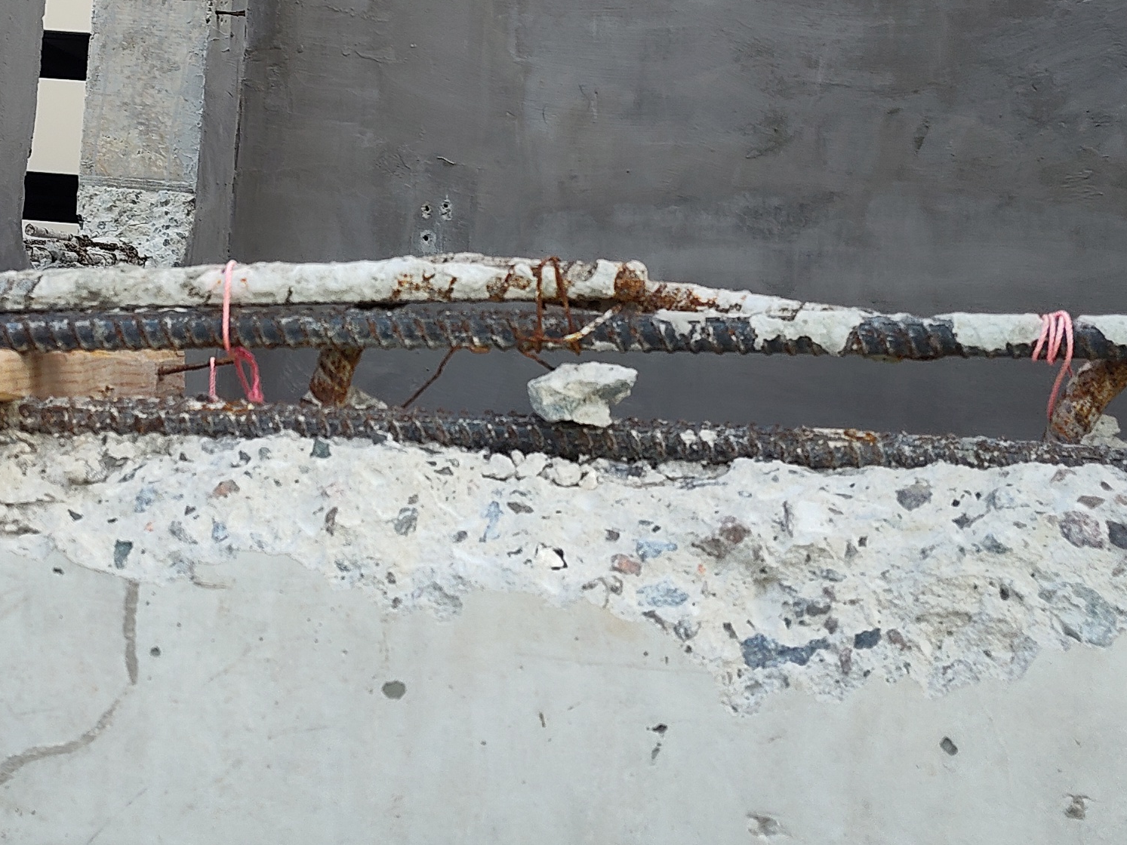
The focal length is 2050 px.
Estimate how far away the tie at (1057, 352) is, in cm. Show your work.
Edges: (1066, 310), (1054, 428)
Physical span ≈ 5.0 cm
Span in the image = √((1066 − 1054)² + (428 − 310)²) = 119 px
Distance from the camera = focal length × physical span ÷ span in the image = 2050 × 5.0 ÷ 119 = 86.1 cm
